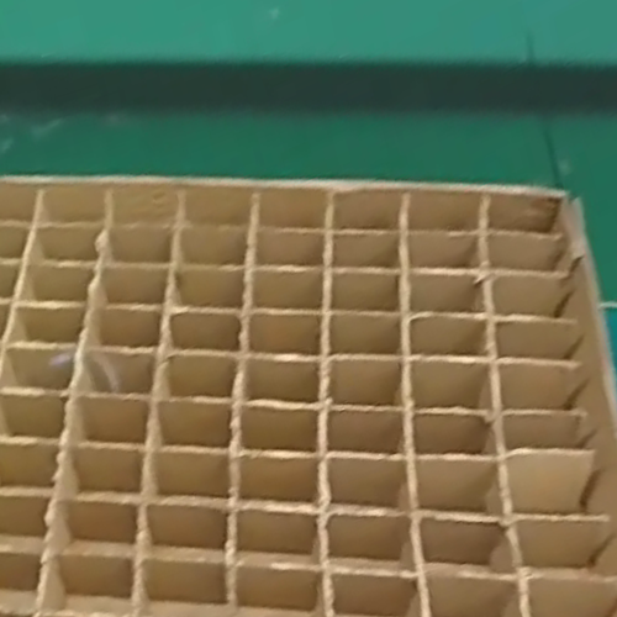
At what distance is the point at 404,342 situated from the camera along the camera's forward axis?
43.2cm

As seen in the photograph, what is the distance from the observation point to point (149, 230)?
1.557ft

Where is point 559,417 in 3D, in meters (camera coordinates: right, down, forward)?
(0.112, 0.052, 0.409)

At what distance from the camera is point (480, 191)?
1.607 ft

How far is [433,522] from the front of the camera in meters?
0.375

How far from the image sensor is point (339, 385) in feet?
1.412

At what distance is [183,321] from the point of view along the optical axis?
438 mm

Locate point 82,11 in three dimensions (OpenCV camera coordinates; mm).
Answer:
(-228, -288, 898)

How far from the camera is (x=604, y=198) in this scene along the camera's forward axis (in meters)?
0.744

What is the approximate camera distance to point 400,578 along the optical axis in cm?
35.3

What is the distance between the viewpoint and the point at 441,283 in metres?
0.460
